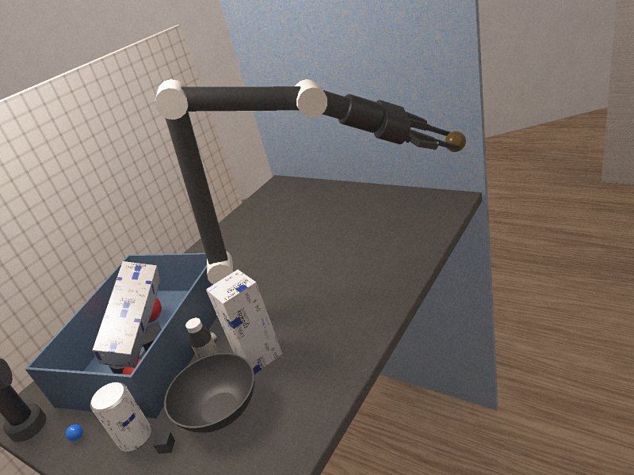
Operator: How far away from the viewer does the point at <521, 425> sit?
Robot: 184.8 cm
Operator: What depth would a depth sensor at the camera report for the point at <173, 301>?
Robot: 131.6 cm
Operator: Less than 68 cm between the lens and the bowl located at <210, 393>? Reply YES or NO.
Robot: NO
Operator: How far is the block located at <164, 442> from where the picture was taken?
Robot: 92.3 cm
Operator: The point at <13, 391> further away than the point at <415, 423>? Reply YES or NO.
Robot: NO
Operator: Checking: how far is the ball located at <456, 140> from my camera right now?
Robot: 104.9 cm
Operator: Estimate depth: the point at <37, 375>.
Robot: 103.4 cm
